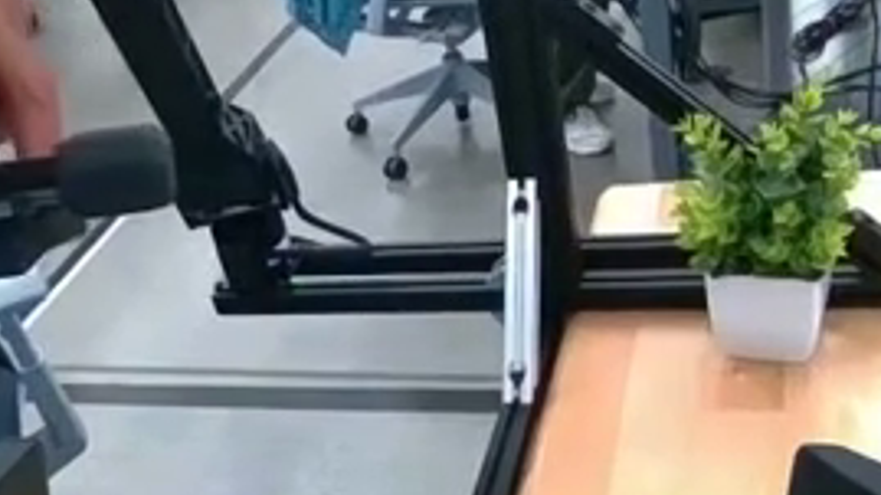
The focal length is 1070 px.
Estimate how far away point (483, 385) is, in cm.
212.7
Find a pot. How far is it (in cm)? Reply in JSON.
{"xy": [768, 309], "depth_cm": 64.5}
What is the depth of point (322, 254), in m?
0.869
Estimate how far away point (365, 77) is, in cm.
362.2
